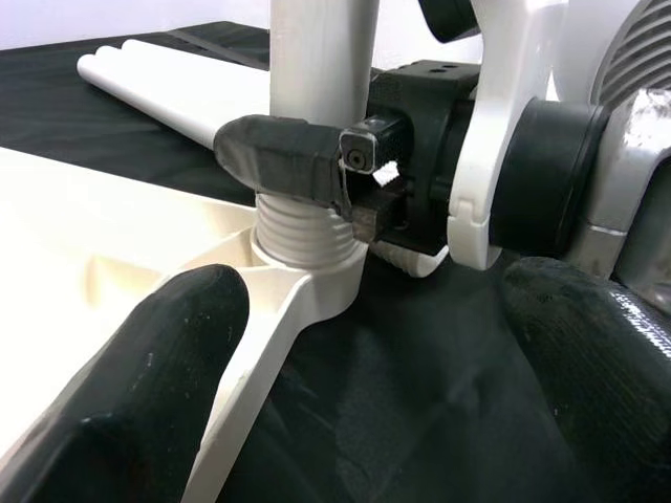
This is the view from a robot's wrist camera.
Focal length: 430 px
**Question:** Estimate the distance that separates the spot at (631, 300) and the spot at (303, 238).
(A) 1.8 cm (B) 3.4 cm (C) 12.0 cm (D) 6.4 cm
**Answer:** (C)

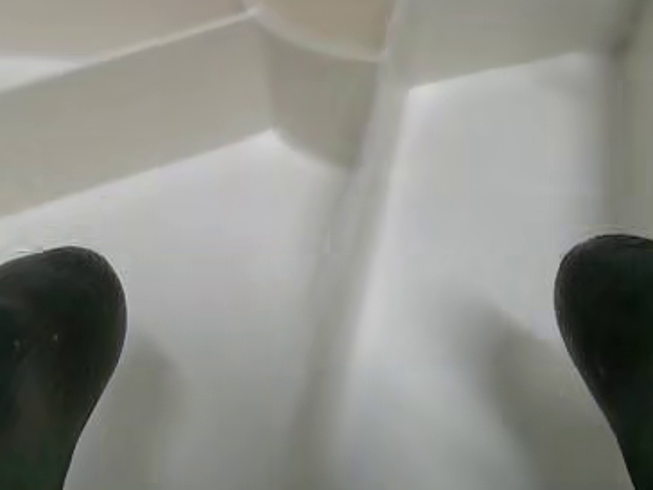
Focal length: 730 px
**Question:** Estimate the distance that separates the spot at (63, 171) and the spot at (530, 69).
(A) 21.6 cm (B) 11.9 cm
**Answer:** (B)

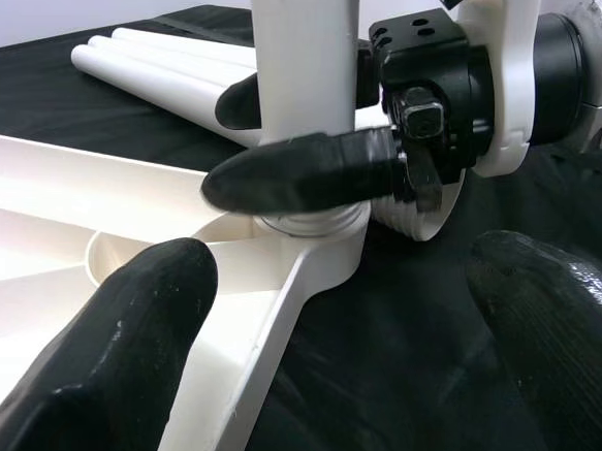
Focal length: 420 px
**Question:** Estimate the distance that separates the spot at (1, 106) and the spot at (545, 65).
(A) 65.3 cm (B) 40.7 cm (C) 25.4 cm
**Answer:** (B)

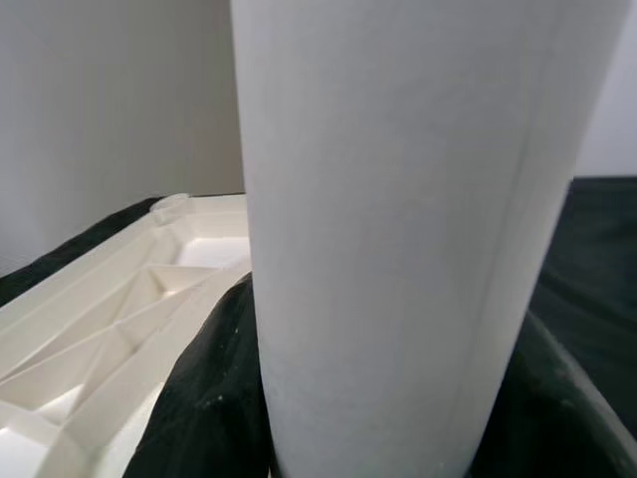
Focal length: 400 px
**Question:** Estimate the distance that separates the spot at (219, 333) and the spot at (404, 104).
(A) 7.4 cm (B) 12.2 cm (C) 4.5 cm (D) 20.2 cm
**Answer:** (C)

